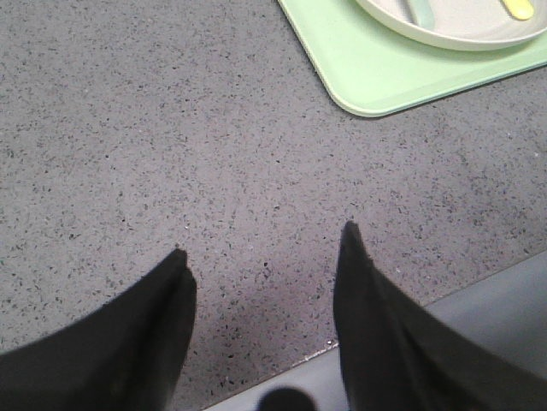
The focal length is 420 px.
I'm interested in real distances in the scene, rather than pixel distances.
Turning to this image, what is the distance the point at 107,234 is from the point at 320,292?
14.6cm

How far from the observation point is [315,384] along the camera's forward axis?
0.24m

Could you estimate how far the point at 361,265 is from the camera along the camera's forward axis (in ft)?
0.36

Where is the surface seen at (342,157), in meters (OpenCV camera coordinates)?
(0.052, -0.022, 0.320)

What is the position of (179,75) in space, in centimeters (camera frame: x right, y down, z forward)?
(-7.8, -9.0, 34.4)

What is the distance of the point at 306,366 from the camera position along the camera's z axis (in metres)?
0.25

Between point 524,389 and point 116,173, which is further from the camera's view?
point 116,173

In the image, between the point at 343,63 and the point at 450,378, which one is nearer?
the point at 450,378

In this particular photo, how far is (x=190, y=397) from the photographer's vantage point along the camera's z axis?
24.0cm

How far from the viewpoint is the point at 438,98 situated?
1.149 ft

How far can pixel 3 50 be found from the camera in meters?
0.34

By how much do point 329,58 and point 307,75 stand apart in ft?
0.09

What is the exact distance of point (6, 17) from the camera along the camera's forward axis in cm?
35.8

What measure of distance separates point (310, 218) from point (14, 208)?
0.655ft

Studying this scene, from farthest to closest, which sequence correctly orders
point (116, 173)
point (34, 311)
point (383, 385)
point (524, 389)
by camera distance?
point (116, 173)
point (34, 311)
point (383, 385)
point (524, 389)

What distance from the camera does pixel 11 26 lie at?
0.35 metres

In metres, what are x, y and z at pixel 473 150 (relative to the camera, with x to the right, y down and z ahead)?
(0.157, -0.029, 0.333)

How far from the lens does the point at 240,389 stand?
24.4 cm

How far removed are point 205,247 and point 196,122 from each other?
10.2cm

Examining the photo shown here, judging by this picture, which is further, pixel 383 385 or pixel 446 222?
pixel 446 222

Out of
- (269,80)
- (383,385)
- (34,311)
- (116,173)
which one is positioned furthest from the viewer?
(269,80)

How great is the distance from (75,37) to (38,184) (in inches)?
5.43

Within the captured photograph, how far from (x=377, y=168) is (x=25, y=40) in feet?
1.00
